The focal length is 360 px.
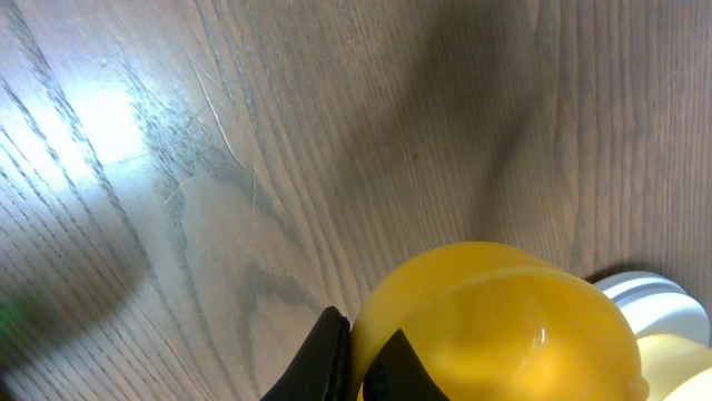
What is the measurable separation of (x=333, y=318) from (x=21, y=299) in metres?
0.200

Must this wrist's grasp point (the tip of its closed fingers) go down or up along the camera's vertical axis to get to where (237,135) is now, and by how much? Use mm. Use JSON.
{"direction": "up", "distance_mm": 68}

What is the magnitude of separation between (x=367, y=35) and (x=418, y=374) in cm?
17.6

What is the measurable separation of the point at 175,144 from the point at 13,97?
6.8 cm

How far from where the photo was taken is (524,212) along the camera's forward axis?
253 millimetres

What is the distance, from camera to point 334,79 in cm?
19.4

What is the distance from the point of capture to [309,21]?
183 millimetres

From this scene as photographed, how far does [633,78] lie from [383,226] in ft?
0.652

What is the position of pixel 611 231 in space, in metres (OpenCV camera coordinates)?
(0.198, 0.024, 0.281)

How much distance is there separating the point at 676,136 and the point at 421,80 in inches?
8.42

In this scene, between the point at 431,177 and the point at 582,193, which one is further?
the point at 582,193

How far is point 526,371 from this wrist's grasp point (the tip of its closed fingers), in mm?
54

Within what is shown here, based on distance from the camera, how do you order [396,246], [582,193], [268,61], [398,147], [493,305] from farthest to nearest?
[582,193], [396,246], [398,147], [268,61], [493,305]

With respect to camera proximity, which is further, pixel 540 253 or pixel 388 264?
pixel 540 253

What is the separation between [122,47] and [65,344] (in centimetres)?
16.5

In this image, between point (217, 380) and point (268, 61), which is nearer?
point (268, 61)

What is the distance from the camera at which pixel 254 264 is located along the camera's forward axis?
0.703 feet

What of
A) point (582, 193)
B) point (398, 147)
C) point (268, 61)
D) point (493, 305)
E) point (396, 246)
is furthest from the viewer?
point (582, 193)

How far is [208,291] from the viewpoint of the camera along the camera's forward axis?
0.696ft

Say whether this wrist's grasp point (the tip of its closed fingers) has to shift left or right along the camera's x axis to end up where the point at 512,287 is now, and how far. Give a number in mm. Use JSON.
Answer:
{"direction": "right", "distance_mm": 44}

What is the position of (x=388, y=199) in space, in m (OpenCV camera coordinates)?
(0.018, -0.001, 0.224)

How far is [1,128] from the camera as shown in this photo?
0.163 meters

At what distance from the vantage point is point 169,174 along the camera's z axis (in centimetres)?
18.7

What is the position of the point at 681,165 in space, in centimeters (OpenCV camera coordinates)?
(25.1, -2.8, 27.9)

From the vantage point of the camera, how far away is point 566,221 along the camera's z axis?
0.266m

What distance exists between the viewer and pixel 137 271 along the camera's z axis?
0.650 feet

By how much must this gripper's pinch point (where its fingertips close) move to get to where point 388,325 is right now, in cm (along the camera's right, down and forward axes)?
(0.7, -0.6, -1.6)
